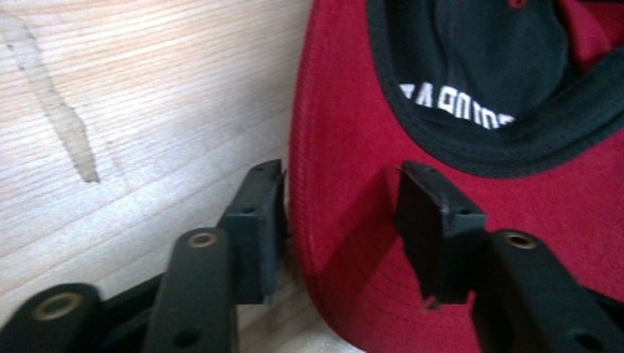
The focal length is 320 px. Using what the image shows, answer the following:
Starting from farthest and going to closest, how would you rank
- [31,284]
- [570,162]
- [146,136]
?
1. [570,162]
2. [146,136]
3. [31,284]

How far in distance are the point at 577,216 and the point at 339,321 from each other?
0.397 ft

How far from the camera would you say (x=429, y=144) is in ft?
0.430

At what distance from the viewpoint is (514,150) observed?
0.469 feet

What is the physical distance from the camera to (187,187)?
0.391 feet

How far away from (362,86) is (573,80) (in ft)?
0.424

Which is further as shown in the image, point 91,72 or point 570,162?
point 570,162

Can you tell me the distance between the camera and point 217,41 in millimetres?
141

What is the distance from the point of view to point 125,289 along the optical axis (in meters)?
0.105

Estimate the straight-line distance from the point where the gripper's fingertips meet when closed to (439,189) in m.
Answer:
0.039

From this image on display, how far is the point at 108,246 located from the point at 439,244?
0.104 meters

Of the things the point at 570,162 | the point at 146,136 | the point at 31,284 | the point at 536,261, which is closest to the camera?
the point at 536,261

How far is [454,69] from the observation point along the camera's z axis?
152mm

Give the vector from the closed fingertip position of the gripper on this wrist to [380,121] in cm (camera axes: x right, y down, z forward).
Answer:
(1.5, -2.8, 0.3)

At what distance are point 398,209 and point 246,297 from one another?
0.166 feet

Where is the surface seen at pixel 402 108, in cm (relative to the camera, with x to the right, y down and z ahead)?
(3.6, -2.7, 12.6)

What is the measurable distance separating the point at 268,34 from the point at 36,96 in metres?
0.095

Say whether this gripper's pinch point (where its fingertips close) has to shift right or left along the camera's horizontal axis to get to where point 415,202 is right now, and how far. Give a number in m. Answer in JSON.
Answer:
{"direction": "right", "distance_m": 0.018}

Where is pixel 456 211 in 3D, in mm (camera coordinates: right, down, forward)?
(33, 8, 72)

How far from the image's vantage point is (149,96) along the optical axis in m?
0.126

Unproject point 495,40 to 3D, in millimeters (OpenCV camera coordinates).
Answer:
(92, -69, 160)

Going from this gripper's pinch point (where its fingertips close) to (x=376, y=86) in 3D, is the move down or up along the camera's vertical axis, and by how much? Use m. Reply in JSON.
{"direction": "up", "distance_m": 0.041}

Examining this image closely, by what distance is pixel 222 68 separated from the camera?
138mm

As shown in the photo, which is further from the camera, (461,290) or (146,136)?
(146,136)

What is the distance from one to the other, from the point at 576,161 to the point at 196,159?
168 mm

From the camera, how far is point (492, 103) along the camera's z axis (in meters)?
0.156

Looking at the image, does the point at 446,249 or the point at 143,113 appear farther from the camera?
the point at 143,113
